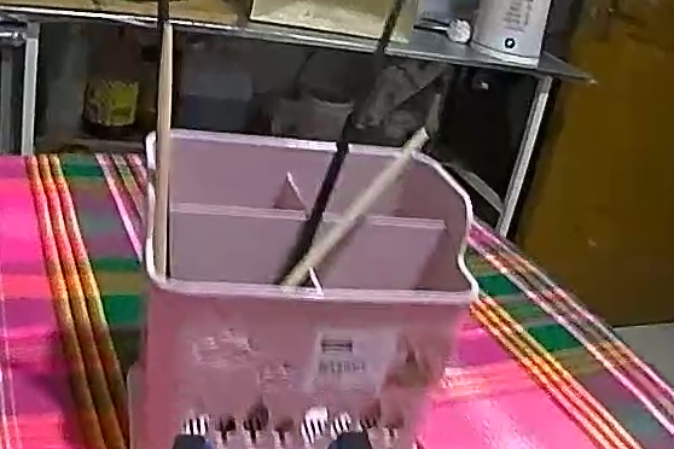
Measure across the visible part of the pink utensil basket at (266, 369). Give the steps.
Real size ≈ 13.8 cm
Edge pixels: (146, 301), (457, 331)
Size in the image = √((457 - 146)² + (331 - 301)²) = 312 px
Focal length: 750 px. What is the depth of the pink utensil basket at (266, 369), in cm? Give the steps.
Distance from the camera = focal length · real size / size in the image = 750 · 13.8 / 312 = 33.2 cm
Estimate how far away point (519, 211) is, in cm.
169.4
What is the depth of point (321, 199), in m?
0.331
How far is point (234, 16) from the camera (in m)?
1.244
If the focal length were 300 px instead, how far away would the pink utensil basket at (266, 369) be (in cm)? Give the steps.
Distance from the camera = focal length · real size / size in the image = 300 · 13.8 / 312 = 13.3 cm
